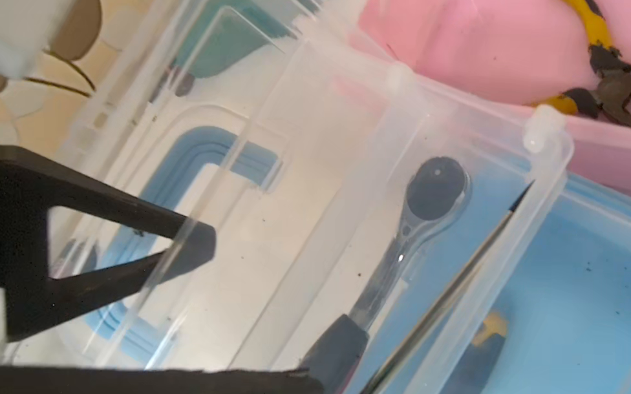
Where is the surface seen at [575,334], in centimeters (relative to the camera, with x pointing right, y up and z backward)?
(14.5, -7.1, -22.3)

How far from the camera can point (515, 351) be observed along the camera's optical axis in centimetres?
23.9

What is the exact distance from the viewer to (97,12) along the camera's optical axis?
2.107 ft

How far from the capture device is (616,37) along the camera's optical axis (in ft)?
0.86

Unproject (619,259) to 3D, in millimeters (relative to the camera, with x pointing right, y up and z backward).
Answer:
(169, -32, -222)

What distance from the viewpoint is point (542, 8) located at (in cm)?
30.2

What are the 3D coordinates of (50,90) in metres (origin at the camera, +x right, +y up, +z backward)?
(-0.351, 0.133, -0.641)

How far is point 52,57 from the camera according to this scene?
627 mm

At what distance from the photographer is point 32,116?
0.64m

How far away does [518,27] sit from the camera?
12.18 inches

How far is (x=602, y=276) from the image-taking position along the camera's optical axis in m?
0.22

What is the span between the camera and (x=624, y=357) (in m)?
0.21
